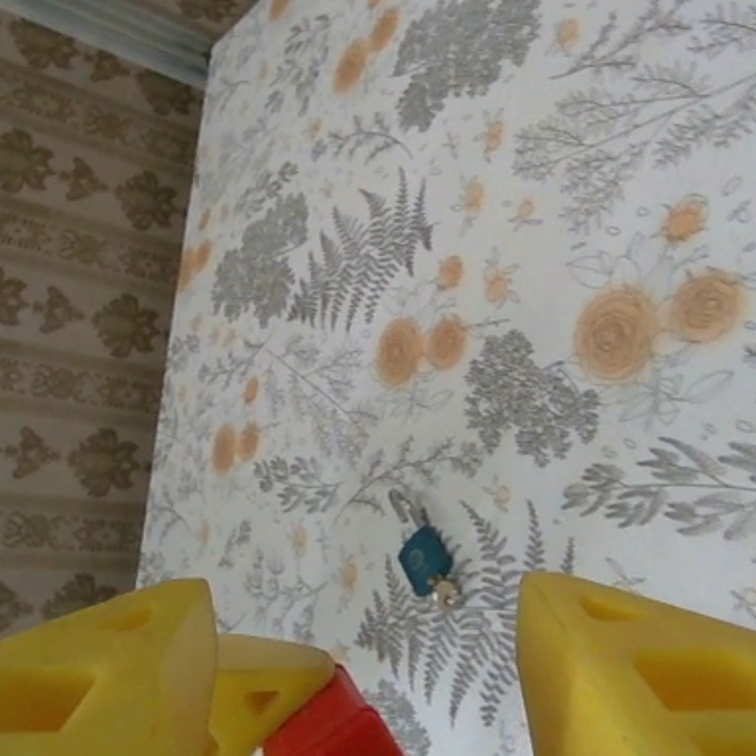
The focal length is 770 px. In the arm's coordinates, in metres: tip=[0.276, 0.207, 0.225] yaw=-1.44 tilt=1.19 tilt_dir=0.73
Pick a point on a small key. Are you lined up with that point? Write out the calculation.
Small key: pixel (426, 564)
Where the gripper would land if it went straight down: right of the image
Gap right in the image ≈ -0.220 m
Gap up in the image ≈ 0.044 m
Image right, in the arm's axes = (cos(yaw), sin(yaw)) = (cos(-1.44), sin(-1.44)) = (0.130, -0.991)
Image up, in the arm's axes = (-sin(yaw), cos(yaw)) = (0.991, 0.130)
Move = gap right × image right + gap up × image up = -0.220 × (0.130, -0.991) + 0.044 × (0.991, 0.130) = (0.015, 0.224) m
Goal = tip + move = (0.276, 0.207) + (0.015, 0.224) = (0.291, 0.431) m
Length of the move = √(0.015² + 0.224²) = 0.225 m
Lined up (within 0.02 m)? 0.225 ≥ 0.02, so no
